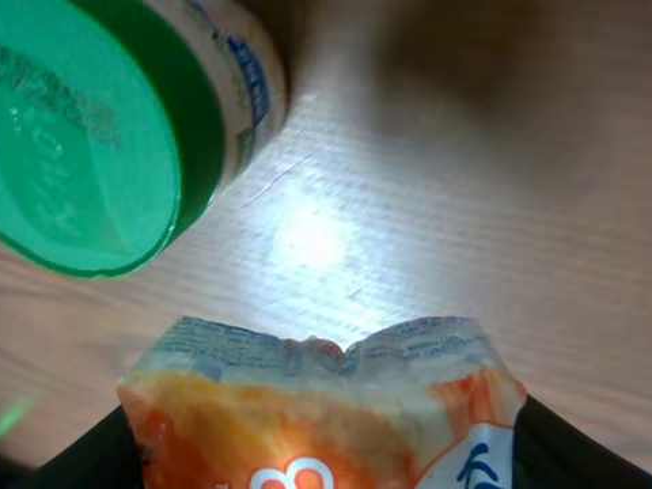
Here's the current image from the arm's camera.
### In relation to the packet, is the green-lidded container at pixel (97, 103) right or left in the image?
left

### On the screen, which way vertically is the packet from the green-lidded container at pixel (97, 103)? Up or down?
down

